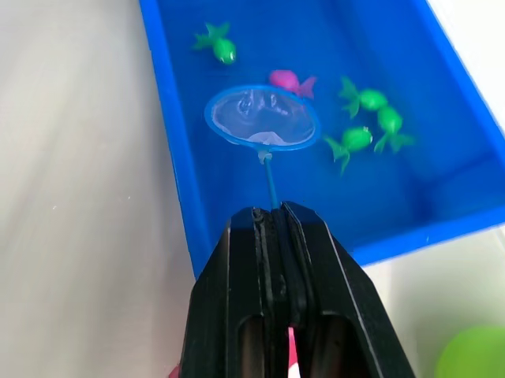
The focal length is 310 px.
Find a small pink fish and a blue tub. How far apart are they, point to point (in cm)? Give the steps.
Small pink fish: pixel (285, 79), depth ≈ 23.1 cm
Blue tub: pixel (435, 192), depth ≈ 21.4 cm
Offset across the image ≈ 13.5 cm
Depth offset = 23.1 - 21.4 = 1.7 cm
Distance = sqrt(offset across the image^2 + depth offset^2) = sqrt(13.5^2 + 1.7^2) = 13.6 cm
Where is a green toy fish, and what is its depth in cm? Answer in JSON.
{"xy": [372, 100], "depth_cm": 23.3}
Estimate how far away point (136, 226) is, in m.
0.201
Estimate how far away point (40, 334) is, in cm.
17.8
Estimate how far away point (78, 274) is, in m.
0.191
